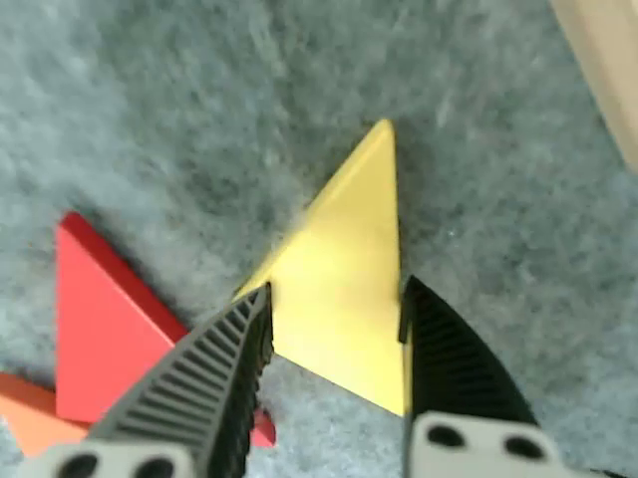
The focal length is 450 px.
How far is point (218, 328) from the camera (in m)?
0.106
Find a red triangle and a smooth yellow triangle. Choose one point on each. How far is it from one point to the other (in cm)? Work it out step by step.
Red triangle: at (116, 329), depth ≈ 12.6 cm
Smooth yellow triangle: at (333, 274), depth ≈ 12.5 cm
Gap in the image plane ≈ 6.3 cm
Depth gap = 12.6 − 12.5 = 0.1 cm
Straight-line distance = √(gap in the image plane² + depth gap²) = √(6.3² + 0.1²) = 6.3 cm
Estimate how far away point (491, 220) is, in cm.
12.7
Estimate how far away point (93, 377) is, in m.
0.134
